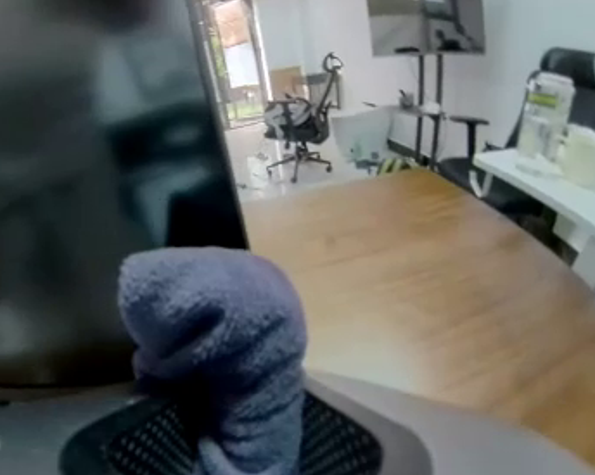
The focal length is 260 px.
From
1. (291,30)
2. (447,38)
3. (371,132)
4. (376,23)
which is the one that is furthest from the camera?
(291,30)

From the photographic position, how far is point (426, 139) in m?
2.445

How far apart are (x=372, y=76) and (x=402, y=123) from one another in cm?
71.7

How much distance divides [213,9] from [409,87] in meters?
4.205

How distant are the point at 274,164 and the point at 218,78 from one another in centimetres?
338.2

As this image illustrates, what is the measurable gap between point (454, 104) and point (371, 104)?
1302 mm

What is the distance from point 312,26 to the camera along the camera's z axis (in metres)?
3.762

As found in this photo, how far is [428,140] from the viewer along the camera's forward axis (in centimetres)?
243.5

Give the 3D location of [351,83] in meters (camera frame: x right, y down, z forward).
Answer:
(0.784, -2.046, 3.261)

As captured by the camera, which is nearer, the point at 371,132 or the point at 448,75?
the point at 448,75

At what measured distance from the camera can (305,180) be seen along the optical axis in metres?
2.424

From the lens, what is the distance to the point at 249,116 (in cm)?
513.8

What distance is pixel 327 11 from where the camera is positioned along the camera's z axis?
10.329 feet

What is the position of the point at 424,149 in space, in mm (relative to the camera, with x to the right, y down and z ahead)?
(1293, -874, 2515)

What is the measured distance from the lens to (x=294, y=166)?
268.1 centimetres

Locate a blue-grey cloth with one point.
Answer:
(213, 368)

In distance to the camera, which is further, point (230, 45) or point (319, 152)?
point (230, 45)

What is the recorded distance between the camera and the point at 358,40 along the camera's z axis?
277.7 centimetres
